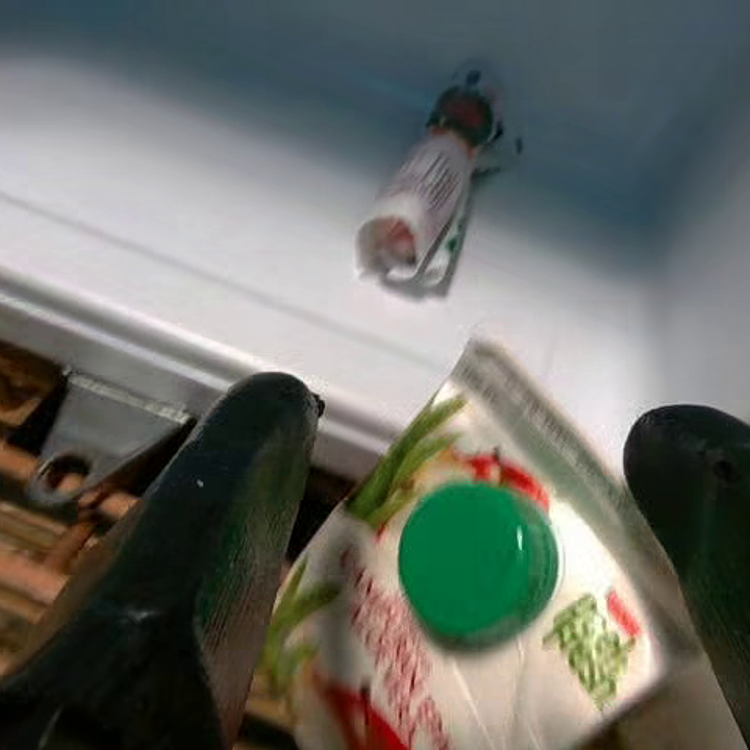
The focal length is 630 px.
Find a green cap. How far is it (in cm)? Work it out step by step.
Pixel: (478, 546)
Edge pixels: (478, 483), (478, 644)
Apparent span = 644 - 483 = 161 px
Physical span ≈ 2.6 cm
Distance from the camera = focal length · physical span / apparent span = 630 · 2.6 / 161 = 10.2 cm
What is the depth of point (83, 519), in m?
0.200
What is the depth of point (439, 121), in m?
0.260
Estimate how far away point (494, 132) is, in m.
0.271
